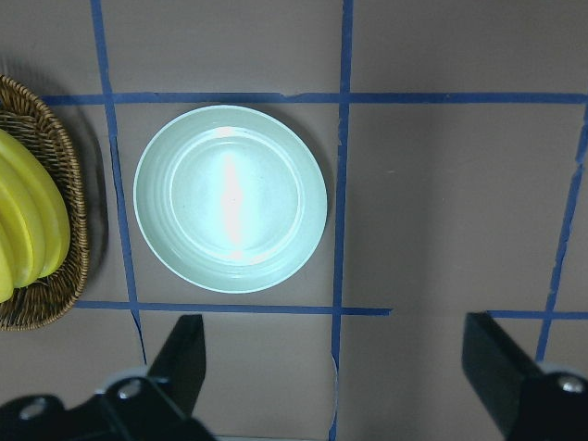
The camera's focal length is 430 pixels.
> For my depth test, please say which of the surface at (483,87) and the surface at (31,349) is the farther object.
surface at (31,349)
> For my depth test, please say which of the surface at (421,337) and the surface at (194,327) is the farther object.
surface at (421,337)
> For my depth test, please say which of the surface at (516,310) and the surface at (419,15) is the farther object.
surface at (516,310)
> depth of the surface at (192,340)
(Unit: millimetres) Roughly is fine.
129
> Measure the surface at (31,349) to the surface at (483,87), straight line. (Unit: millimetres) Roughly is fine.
599
